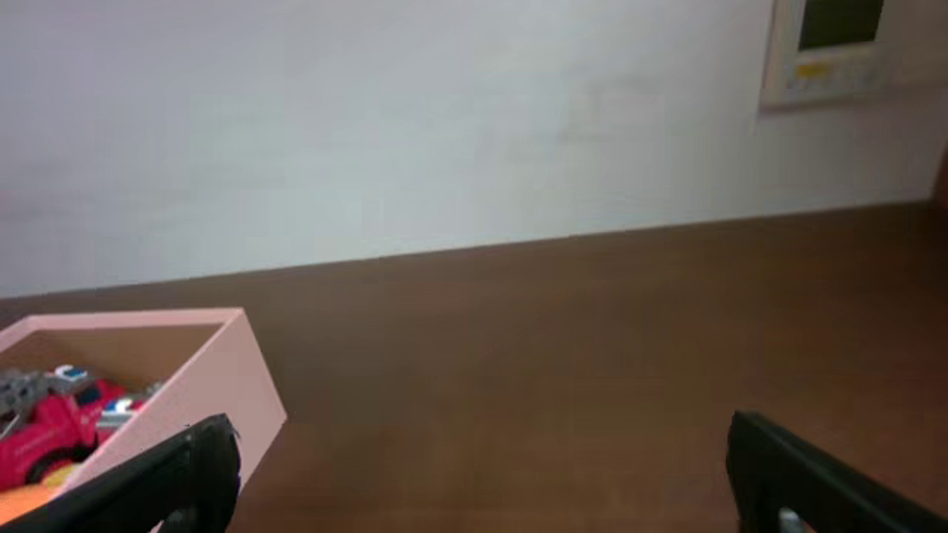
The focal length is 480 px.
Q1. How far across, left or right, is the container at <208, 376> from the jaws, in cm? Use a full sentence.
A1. Compared with the fingertips, the container at <208, 376> sits off to the side by 16.6 centimetres left.

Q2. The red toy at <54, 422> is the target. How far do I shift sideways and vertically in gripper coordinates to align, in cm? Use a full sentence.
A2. In the gripper's frame, pointing the fingers straight at the red toy at <54, 422> calls for a shift of 28.7 centimetres left and 16.3 centimetres down.

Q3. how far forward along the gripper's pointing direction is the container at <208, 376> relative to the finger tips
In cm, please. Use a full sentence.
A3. Looking down the gripper's axis, the fingertips are behind the container at <208, 376> by 17.2 centimetres.

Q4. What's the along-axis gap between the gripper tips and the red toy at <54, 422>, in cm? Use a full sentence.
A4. Measured along the approach axis, the fingertips are short of the red toy at <54, 422> by 17.9 centimetres.

